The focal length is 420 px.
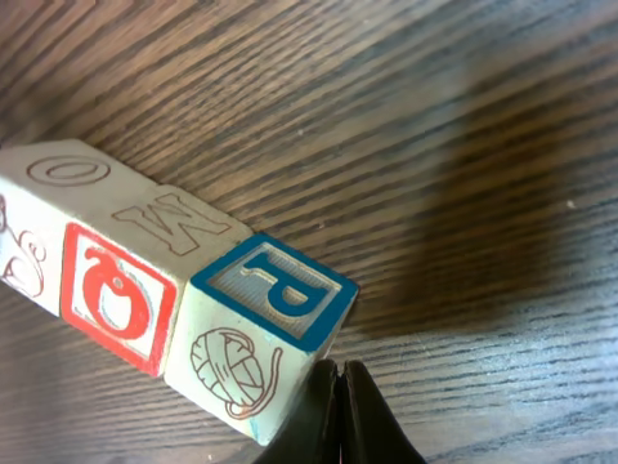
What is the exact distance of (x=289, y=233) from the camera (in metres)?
0.106

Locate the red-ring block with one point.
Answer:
(117, 290)

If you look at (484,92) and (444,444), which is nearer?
(484,92)

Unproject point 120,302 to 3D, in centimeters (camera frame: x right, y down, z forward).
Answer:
(-4.2, 1.6, 9.7)

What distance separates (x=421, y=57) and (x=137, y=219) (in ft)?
0.236

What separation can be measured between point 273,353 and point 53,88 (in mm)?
98

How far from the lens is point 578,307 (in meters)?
0.083

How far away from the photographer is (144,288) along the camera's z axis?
9.3 centimetres

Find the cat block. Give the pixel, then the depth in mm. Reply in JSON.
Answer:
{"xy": [1, 221], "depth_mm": 104}

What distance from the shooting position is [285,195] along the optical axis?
4.02 inches

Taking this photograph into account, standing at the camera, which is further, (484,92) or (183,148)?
(183,148)

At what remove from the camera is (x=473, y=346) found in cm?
9.6

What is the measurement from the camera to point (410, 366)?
10.5 centimetres

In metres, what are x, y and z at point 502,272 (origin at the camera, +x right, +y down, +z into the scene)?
(0.042, 0.009, 0.087)

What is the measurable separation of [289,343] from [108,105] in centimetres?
8.1

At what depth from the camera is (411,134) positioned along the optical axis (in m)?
0.085

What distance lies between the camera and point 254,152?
0.102 metres

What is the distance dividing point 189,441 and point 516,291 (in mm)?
127
